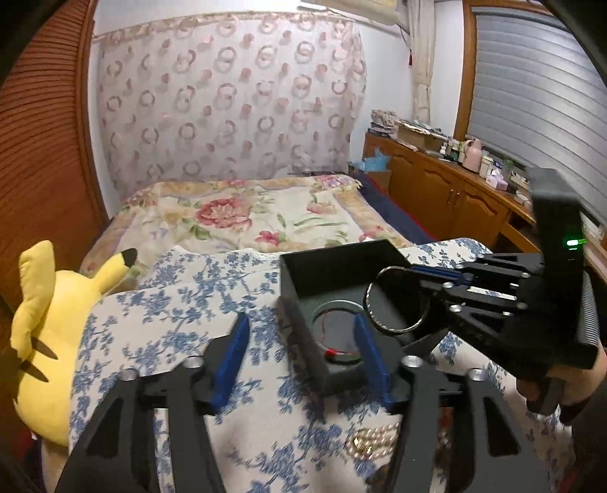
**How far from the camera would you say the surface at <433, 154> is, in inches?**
Approximately 55 inches.

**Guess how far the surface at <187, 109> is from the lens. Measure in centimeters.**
Roughly 138 centimeters.

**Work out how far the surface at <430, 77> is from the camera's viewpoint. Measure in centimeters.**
137 centimeters or so.

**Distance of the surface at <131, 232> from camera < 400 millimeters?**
No.

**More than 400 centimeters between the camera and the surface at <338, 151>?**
No.

